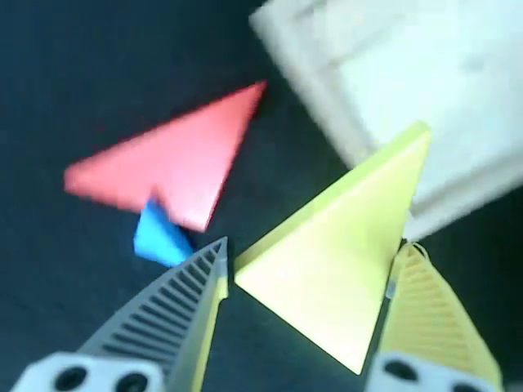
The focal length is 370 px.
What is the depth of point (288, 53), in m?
0.141
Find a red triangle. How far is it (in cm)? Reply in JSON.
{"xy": [172, 171], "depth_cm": 16.4}
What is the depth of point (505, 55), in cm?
14.0
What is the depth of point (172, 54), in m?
0.146
